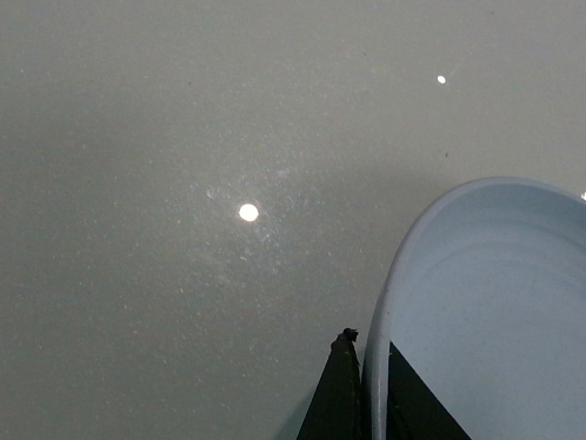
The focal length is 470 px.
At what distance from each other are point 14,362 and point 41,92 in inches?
4.19

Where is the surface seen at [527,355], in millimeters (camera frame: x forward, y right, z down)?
(146, 75, 43)

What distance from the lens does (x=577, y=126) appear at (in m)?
0.279

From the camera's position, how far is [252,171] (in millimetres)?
197

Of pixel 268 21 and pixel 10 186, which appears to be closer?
pixel 10 186

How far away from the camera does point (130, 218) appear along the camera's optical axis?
173 millimetres

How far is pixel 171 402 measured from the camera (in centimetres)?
14.8

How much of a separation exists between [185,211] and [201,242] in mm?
14

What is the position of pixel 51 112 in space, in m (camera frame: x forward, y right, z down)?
(0.187, -0.094, -0.042)

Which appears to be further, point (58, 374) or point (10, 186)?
point (10, 186)

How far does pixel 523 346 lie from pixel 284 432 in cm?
8.2

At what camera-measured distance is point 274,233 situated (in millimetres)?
185

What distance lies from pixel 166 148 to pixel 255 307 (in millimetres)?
74

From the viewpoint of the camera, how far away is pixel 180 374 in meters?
0.152

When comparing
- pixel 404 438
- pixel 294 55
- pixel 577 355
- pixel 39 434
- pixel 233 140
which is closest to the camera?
pixel 404 438

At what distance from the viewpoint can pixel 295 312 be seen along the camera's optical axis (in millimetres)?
171

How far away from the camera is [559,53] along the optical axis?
0.311 m

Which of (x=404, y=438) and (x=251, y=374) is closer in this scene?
(x=404, y=438)

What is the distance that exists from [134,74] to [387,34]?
14.2cm

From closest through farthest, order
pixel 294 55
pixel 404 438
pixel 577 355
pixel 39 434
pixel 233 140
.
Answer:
pixel 404 438
pixel 39 434
pixel 577 355
pixel 233 140
pixel 294 55

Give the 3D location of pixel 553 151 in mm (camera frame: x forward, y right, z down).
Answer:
(262, 148, -39)

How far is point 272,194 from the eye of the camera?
0.194 meters

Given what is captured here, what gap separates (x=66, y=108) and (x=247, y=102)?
74mm
